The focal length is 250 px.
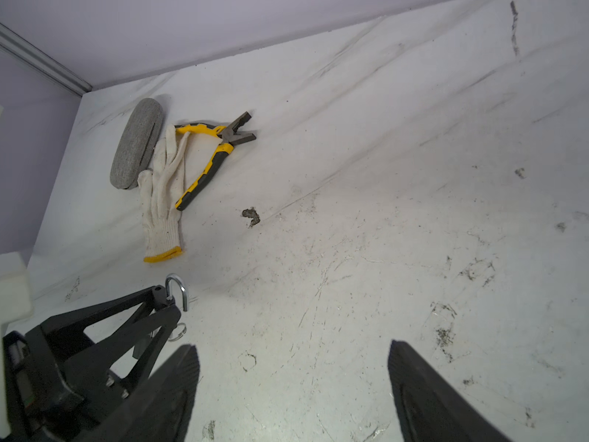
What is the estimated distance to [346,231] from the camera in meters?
0.29

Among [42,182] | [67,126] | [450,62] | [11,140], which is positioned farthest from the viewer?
[67,126]

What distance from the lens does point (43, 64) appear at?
536 mm

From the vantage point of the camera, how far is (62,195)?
1.717 ft

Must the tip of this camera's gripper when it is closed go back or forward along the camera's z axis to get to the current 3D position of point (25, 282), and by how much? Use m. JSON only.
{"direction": "forward", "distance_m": 0.045}

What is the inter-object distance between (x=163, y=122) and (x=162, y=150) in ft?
0.21

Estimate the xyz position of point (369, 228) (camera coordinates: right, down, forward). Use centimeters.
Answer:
(8.6, 0.8, 28.6)

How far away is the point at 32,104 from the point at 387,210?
77.1 cm

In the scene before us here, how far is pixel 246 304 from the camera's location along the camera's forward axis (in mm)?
319

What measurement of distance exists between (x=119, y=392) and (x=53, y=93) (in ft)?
2.32

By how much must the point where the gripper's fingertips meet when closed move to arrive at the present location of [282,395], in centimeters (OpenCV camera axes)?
(-1.1, 13.2, 18.4)

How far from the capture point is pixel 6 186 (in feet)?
1.66

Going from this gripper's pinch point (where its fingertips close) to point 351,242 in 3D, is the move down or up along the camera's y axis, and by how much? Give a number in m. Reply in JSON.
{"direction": "up", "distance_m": 0.024}

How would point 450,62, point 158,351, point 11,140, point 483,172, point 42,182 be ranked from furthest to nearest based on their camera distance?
point 42,182
point 11,140
point 450,62
point 483,172
point 158,351

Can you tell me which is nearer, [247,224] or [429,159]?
[429,159]

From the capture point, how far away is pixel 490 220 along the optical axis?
247 mm

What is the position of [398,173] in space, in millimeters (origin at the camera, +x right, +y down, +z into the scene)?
(120, -52, 288)

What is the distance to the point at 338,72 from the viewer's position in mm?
345

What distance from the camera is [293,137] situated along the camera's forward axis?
0.35m

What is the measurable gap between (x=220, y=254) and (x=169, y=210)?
4.61 inches

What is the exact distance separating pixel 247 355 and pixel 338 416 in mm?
117

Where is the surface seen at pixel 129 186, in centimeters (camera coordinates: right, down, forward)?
(-28.7, -5.7, 42.5)

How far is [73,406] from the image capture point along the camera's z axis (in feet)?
0.52

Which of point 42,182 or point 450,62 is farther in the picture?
point 42,182

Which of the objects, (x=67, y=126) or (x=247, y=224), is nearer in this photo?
(x=247, y=224)

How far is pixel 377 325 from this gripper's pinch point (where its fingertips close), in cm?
19.6

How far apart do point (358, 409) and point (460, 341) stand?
0.12 meters
